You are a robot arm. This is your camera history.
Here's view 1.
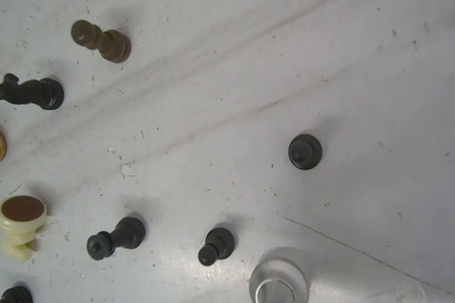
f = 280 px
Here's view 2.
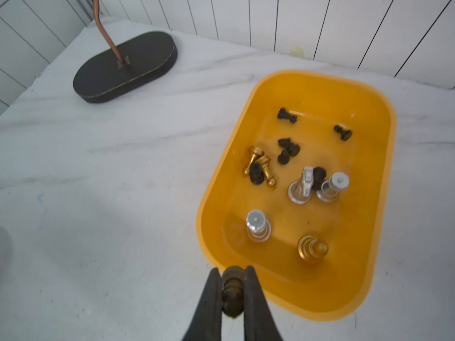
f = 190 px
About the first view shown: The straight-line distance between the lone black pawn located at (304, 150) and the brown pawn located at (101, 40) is eleven centimetres.
